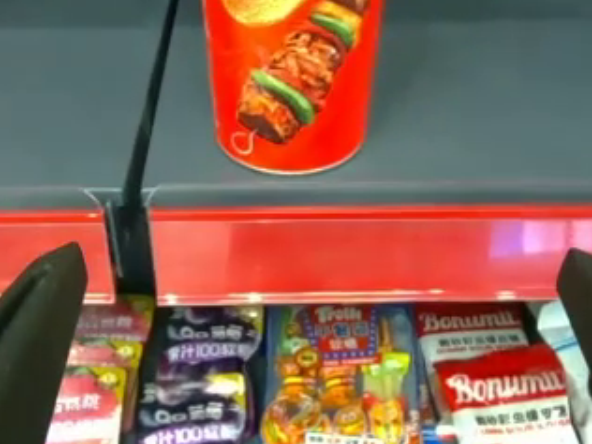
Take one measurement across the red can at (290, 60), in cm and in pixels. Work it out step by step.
Physical size ~ 6.0 cm
Edge pixels: (210, 60), (373, 60)
Size in pixels = 373 - 210 = 163 px
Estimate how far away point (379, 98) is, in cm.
28.6
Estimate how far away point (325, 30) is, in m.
0.207
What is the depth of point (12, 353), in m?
0.095
